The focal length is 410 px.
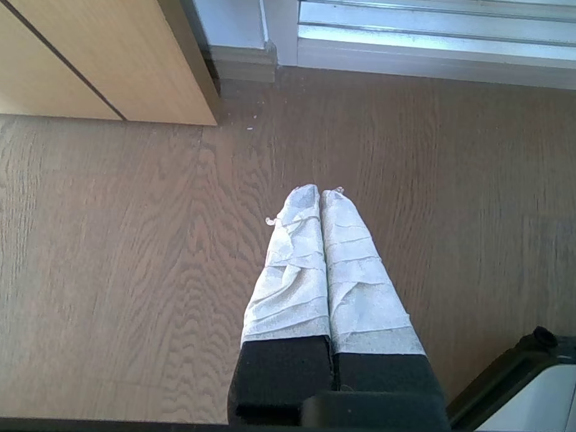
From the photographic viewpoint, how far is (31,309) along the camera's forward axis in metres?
0.635

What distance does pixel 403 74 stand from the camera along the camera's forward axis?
706mm

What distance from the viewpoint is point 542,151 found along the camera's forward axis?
2.230ft

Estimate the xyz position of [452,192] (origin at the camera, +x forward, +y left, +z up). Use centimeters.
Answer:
(66.8, -26.6, 3.7)

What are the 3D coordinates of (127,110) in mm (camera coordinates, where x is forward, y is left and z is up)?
(635, 253, 166)

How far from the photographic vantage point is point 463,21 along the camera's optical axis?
0.643 m

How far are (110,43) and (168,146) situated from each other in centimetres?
24.2

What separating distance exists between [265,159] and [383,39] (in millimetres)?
265

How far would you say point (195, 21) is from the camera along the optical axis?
1.907 feet

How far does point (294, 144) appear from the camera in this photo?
684 mm

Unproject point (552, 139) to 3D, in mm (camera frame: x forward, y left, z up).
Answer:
(683, -438, 127)

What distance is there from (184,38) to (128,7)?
81 mm

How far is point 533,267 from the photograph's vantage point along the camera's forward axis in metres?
0.646

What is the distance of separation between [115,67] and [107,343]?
40.7 centimetres

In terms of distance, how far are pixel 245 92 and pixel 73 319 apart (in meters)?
0.466

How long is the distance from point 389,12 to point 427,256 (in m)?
0.391

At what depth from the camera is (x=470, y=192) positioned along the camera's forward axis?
0.668 metres

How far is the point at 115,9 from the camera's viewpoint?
1.293ft
